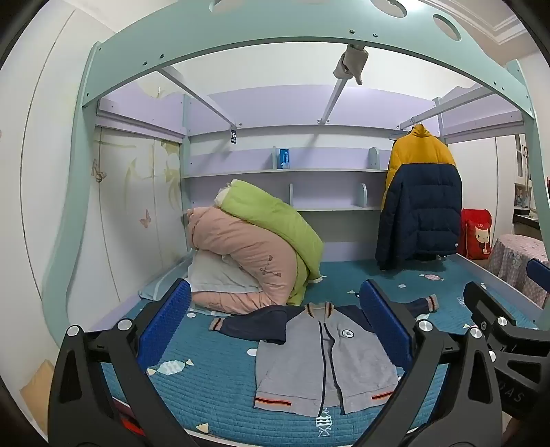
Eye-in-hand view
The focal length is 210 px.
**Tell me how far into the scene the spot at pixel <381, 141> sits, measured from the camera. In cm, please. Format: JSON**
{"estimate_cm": 122.0}

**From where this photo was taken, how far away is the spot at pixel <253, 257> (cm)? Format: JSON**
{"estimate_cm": 85.1}

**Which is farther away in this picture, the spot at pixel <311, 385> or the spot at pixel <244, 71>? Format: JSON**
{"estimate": "spot at pixel <244, 71>"}

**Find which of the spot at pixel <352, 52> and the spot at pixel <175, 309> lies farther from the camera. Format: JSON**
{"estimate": "spot at pixel <352, 52>"}

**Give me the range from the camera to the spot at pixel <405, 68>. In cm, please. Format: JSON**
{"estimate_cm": 104.2}

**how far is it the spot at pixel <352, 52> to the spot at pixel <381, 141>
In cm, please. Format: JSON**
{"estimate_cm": 97.3}

